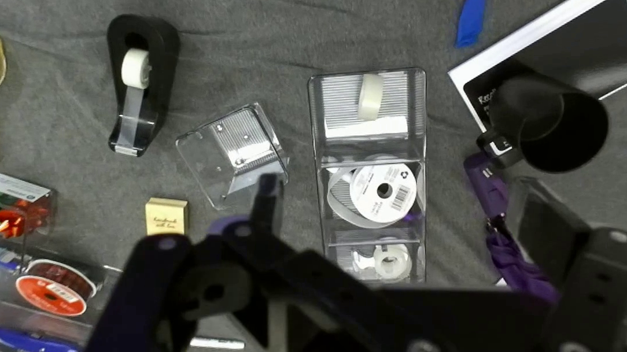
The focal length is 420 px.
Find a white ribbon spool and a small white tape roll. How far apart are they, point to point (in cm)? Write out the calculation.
White ribbon spool: pixel (383, 191), depth ≈ 54.6 cm
Small white tape roll: pixel (371, 97), depth ≈ 47.3 cm
Difference in the image plane ≈ 11.6 cm
Depth difference = 54.6 - 47.3 = 7.3 cm
Straight-line distance = sqrt(difference in the image plane^2 + depth difference^2) = sqrt(11.6^2 + 7.3^2) = 13.7 cm
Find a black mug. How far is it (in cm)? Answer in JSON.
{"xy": [552, 126], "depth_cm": 47.3}
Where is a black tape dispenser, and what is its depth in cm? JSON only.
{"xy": [141, 80], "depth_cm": 47.5}
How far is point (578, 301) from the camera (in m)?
0.084
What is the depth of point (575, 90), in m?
0.393
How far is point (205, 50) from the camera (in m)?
0.516
